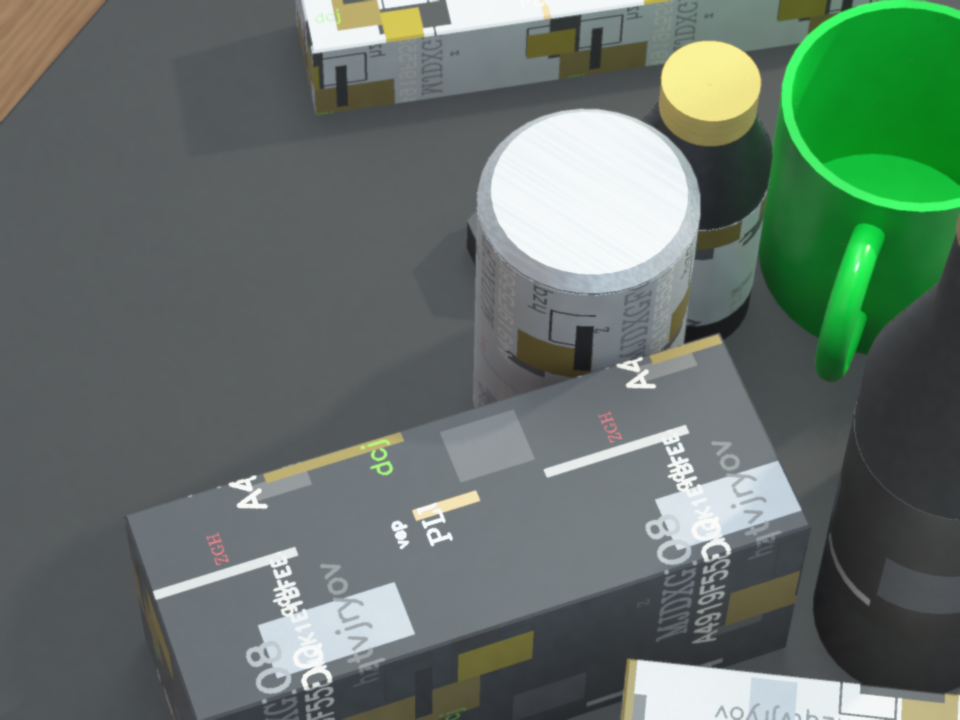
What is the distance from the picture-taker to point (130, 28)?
110.9 cm

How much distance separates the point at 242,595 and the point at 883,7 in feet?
0.95

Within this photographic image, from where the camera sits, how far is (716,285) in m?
1.01

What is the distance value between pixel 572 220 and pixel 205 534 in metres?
0.14

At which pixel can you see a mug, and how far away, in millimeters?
(881, 144), 1075 millimeters

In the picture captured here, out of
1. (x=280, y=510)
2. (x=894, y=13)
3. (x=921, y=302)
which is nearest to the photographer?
(x=921, y=302)

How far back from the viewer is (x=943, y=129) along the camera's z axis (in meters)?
1.06

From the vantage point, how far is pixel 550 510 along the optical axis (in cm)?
91.8

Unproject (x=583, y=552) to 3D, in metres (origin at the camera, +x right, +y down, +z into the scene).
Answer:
(0.030, 0.056, 0.911)

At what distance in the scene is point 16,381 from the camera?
1032 millimetres

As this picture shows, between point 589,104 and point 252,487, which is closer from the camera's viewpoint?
point 252,487

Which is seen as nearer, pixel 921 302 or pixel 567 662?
pixel 921 302

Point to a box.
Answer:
(484, 557)

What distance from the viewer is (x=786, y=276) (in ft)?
3.40

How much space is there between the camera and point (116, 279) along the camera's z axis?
105.4 centimetres

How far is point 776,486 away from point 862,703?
2.79 inches

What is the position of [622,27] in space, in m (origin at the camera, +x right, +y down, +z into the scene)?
(0.049, -0.114, 1.080)

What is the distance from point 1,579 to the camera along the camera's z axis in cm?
99.4

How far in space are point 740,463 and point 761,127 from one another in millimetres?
113
